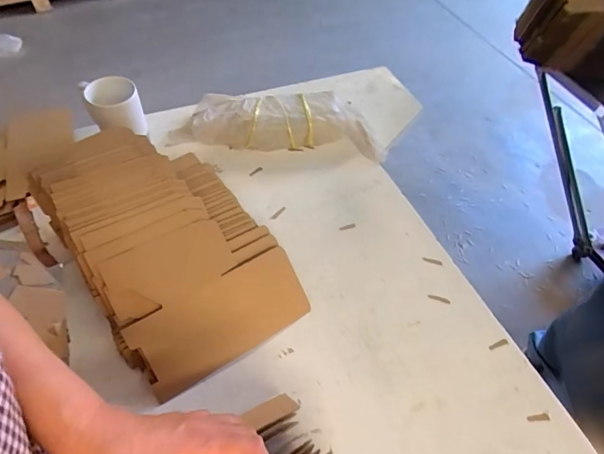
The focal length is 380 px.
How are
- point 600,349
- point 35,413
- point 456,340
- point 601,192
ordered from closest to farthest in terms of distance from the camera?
point 35,413 < point 456,340 < point 600,349 < point 601,192

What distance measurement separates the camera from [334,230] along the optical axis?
2.258 feet

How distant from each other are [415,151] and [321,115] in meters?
1.409

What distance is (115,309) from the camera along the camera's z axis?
19.34 inches

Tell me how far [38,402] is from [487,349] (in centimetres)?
56.1

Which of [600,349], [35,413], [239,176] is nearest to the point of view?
[35,413]

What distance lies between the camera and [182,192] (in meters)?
0.554

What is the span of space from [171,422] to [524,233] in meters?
1.906

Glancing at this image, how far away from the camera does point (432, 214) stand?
68.97 inches

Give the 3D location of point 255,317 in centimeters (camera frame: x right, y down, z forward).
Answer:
(-7.0, 13.5, 56.4)

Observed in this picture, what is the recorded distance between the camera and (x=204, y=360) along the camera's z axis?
0.525 metres

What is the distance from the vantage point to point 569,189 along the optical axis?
153.4cm

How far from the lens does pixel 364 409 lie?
1.690ft

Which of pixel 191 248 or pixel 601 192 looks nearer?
pixel 191 248

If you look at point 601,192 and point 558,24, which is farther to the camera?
point 601,192

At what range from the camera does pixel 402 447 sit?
49.1 centimetres

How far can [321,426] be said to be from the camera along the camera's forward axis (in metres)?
0.495

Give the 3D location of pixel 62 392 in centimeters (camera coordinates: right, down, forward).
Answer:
(-17.3, 11.9, 27.2)

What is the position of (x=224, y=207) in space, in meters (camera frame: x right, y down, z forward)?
(-0.126, -0.031, 0.609)

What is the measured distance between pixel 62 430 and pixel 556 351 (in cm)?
137.8

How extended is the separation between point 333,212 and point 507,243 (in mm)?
1366

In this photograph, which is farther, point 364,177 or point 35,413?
point 364,177

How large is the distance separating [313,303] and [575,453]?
395mm
